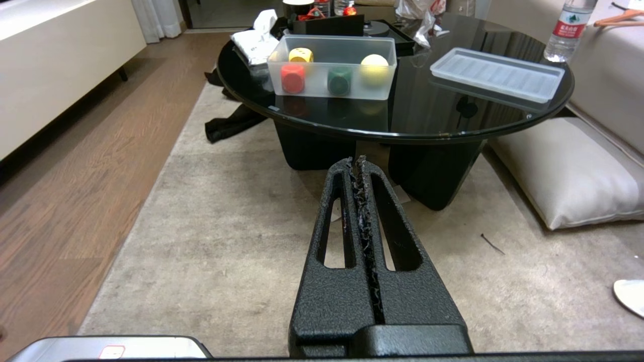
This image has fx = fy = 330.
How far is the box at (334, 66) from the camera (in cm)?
64.4
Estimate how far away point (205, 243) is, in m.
0.921
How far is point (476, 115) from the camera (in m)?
0.626
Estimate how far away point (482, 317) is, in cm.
75.3
